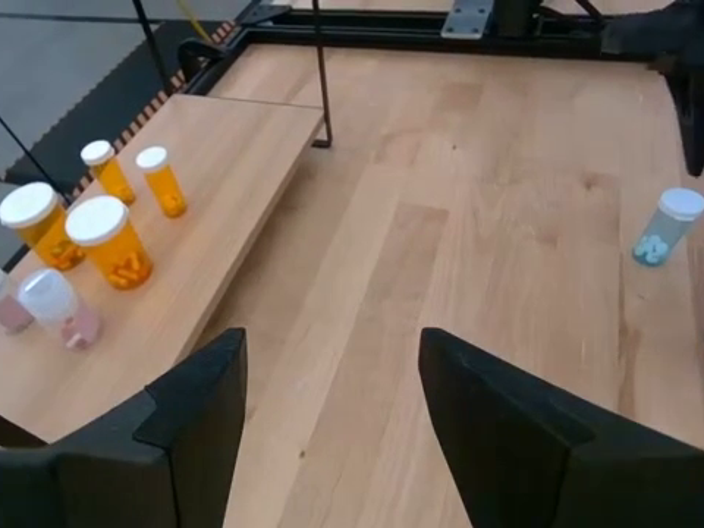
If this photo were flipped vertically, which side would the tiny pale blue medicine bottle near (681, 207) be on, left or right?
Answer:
Right.
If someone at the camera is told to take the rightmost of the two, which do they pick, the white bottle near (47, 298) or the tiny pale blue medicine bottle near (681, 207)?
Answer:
The tiny pale blue medicine bottle.
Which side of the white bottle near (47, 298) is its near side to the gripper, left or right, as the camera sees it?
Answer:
Right.
